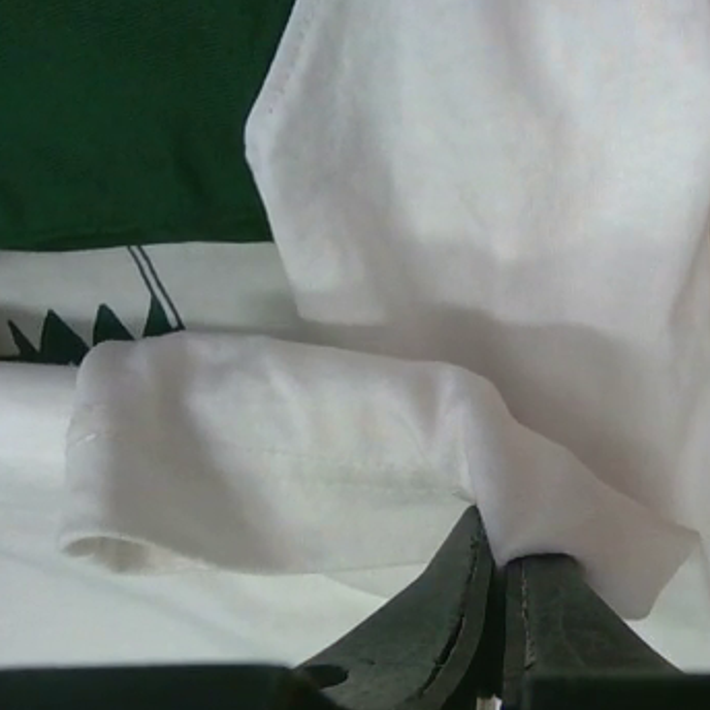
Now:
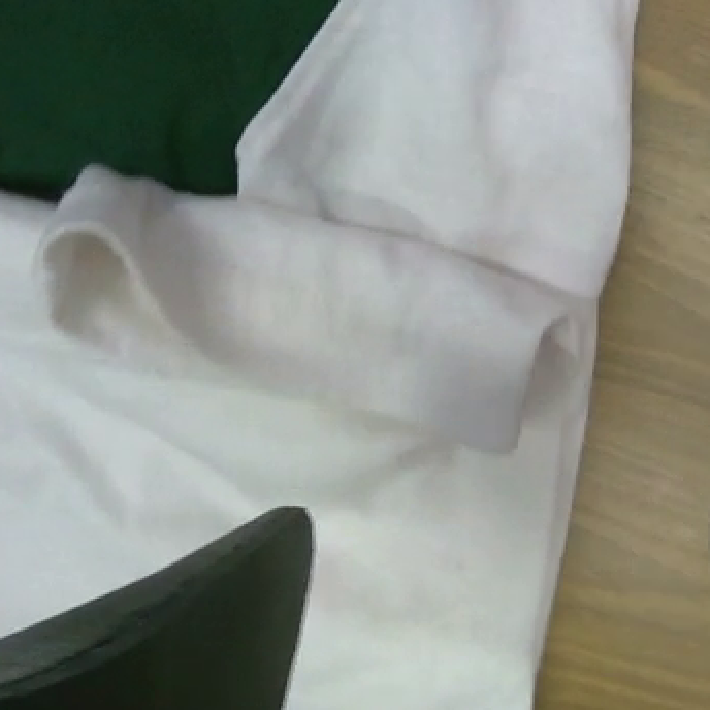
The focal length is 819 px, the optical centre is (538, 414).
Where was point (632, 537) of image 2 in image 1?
out of view
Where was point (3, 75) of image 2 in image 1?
[3, 131]
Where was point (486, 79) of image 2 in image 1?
out of view
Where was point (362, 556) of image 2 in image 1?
hidden
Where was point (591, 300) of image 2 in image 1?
[705, 245]
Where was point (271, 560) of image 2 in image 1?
on the gripper
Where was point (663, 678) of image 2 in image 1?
out of view
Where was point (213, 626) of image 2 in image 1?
on the gripper
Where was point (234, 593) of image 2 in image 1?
on the gripper
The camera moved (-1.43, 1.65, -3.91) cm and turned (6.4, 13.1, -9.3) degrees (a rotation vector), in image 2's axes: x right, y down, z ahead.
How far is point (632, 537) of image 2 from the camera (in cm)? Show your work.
In image 1: out of view, so can't triangulate
Estimated depth ≈ 24.2 cm
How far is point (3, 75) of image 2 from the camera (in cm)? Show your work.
In image 1: (3, 131)
Lens distortion: too large to triangulate
Estimated depth ≈ 18.3 cm
